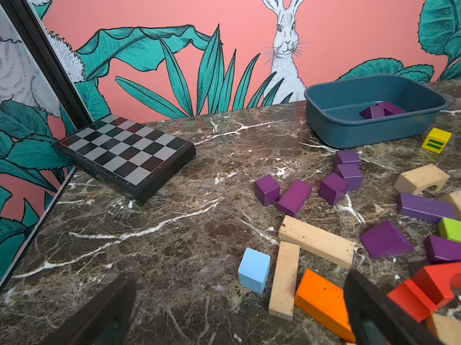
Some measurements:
If the orange block at (x=318, y=296) gets towed away from the middle of the image, which side goes first, right or left?
right
Scanning the image from left to right, would you reach the orange block at (x=318, y=296) after or before the gripper?
after
